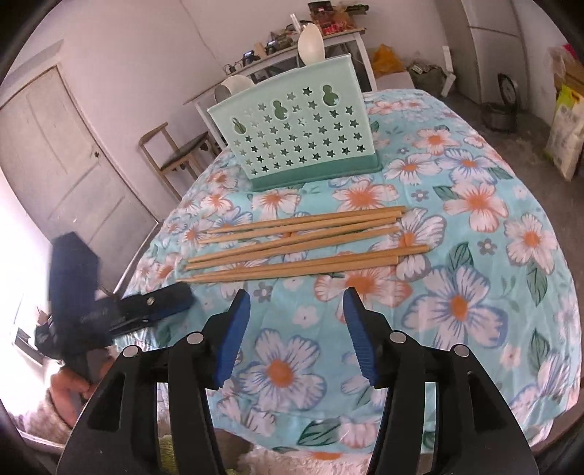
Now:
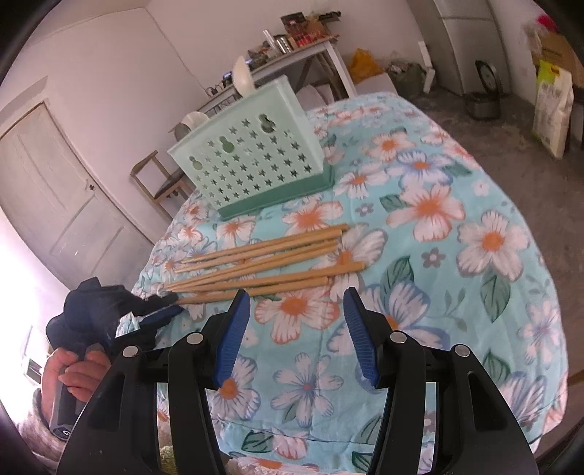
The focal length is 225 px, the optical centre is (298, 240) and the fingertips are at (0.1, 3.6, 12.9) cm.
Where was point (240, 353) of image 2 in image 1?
[299, 335]
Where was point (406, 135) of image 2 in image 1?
[449, 133]
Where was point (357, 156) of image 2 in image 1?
[403, 145]
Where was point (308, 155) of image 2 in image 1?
[365, 135]
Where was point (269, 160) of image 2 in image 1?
[323, 133]
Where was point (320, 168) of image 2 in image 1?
[373, 150]
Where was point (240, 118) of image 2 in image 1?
[302, 85]
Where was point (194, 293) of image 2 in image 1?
[225, 268]
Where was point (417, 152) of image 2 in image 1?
[463, 151]
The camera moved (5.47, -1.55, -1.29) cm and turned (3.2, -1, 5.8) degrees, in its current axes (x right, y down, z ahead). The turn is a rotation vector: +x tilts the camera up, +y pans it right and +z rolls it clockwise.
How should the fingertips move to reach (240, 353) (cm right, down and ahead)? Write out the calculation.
Match in image 1: (299, 335)
Lens distortion: too large to triangulate
Depth by eye ~ 15.8 cm
Right of the camera ~ -4.6 cm
Down from the camera ~ 9.0 cm
Offset = (right, down, depth) - fingertips = (-4.6, 9.0, 15.8) - (0.1, 3.6, 12.9) = (-4.7, 5.4, 2.9) cm
Between the fingers? no
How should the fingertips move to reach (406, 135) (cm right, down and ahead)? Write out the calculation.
Match in image 1: (449, 133)
Lens distortion: too large to triangulate
Depth by eye ~ 24.8 cm
Right of the camera ~ 14.3 cm
Down from the camera ~ -13.8 cm
Offset = (right, down, depth) - fingertips = (14.3, -13.8, 24.8) - (0.1, 3.6, 12.9) = (14.2, -17.4, 11.9) cm
Between the fingers? no
